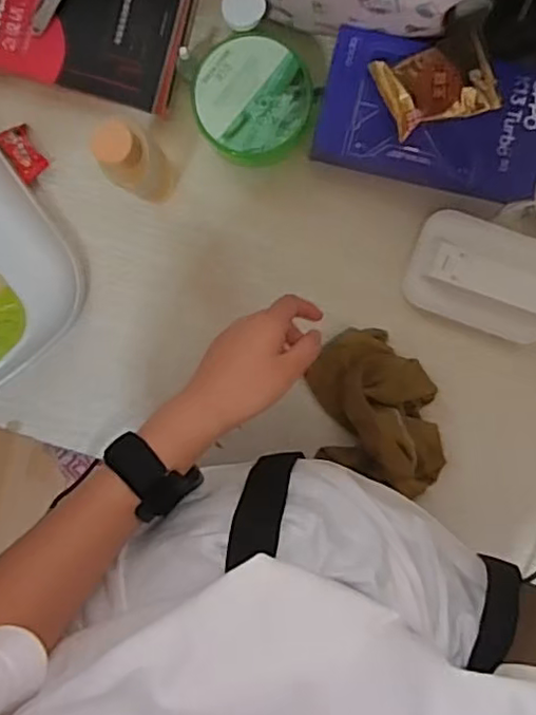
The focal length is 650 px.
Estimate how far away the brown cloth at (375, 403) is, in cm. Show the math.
Edges: (376, 329), (376, 482)
Physical span ≈ 13.6 cm
Span in pixels = 482 − 329 = 153 px
Distance = focal length × physical span / span in pixels = 650 × 13.6 / 153 = 57.8 cm
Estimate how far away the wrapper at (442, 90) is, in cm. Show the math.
Edges: (383, 103), (490, 66)
Physical span ≈ 8.9 cm
Span in pixels = √((490 − 383)² + (103 − 66)²) = 113 px
Distance = focal length × physical span / span in pixels = 650 × 8.9 / 113 = 51.2 cm
